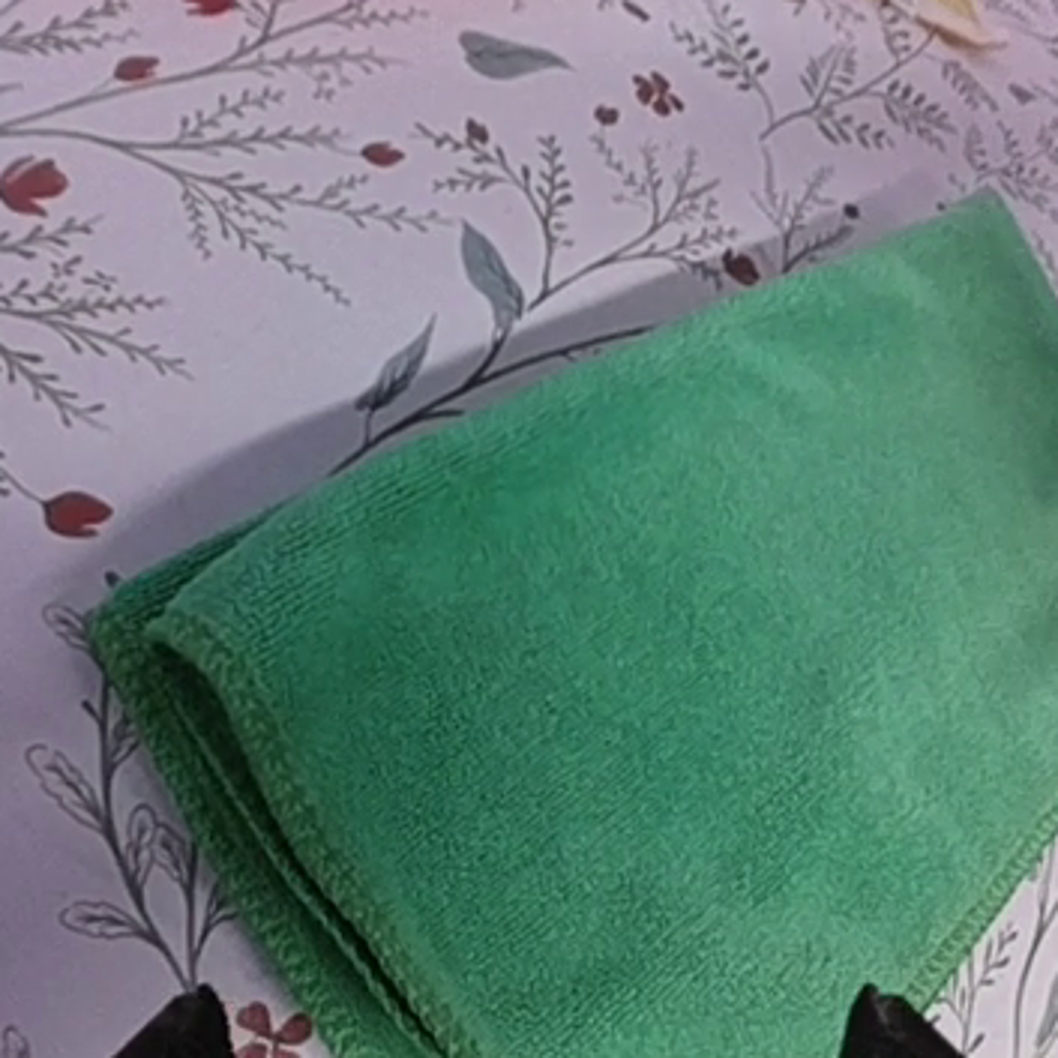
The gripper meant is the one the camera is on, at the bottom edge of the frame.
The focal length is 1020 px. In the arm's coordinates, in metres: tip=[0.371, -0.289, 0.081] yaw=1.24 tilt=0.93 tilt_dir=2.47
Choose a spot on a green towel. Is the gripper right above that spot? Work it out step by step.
Green towel: pixel (648, 714)
Going straight down, the gripper lands at: (377, 1012)
Error right in the image ≈ 0.048 m
Error up in the image ≈ 0.052 m
Image right, in the arm's axes = (cos(yaw), sin(yaw)) = (cos(1.24), sin(1.24)) = (0.325, 0.946)
Image up, in the arm's axes = (-sin(yaw), cos(yaw)) = (-0.946, 0.325)
Move = error right * image right + error up * image up = 0.048 * (0.325, 0.946) + 0.052 * (-0.946, 0.325) = (-0.034, 0.062) m
Goal = tip + move = (0.371, -0.289) + (-0.034, 0.062) = (0.337, -0.227) m
Length of the move = sqrt((-0.034)^2 + 0.062^2) = 0.071 m
Lined up (within 0.02 m)? 0.071 >= 0.02, so no
